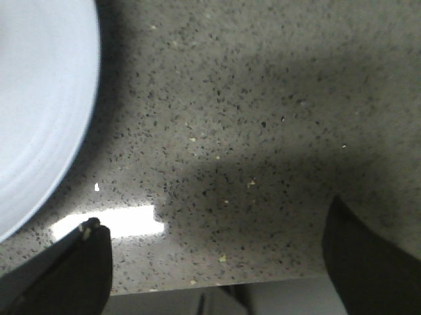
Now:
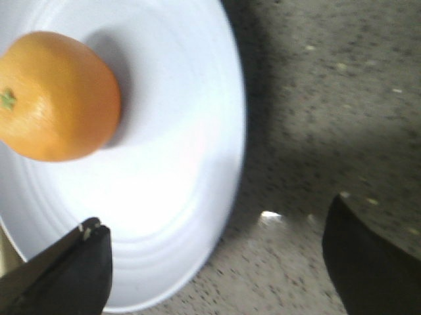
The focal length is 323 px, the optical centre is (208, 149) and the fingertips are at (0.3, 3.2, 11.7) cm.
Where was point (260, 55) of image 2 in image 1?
[113, 28]
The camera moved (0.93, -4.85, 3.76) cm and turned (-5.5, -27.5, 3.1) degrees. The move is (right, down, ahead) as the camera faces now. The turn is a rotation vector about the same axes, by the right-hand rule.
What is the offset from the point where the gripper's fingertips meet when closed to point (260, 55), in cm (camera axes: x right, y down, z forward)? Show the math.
Same point in image 1: (113, 28)
Lens distortion: small
Without the rotation = (113, 28) rotated by (5.5, 27.5, -3.1) degrees = (263, -4)
Shift in y = -4 - 55 = -59 px
Pixels from centre = -4 - 149 = -153 px
Depth = (focal length · move down - pixels from centre · move ahead) / shift = (323 · (-4.85) - (-153) · 3.76) / (-59) = (-1566.55 - (-575.28)) / (-59) = -991.27 / (-59) = 16.8 cm
Right of the camera = (x - centre x) · depth / focal length = (260 - 208) · 16.8 / 323 = 2.7 cm
Down from the camera = (y - centre y) · depth / focal length = (55 - 149) · 16.8 / 323 = -4.9 cm
Offset = (right, down, depth) - fingertips = (2.7, -4.9, 16.8) - (0.3, 3.2, 11.7) = (2.4, -8.1, 5.1) cm
Between the fingers? no
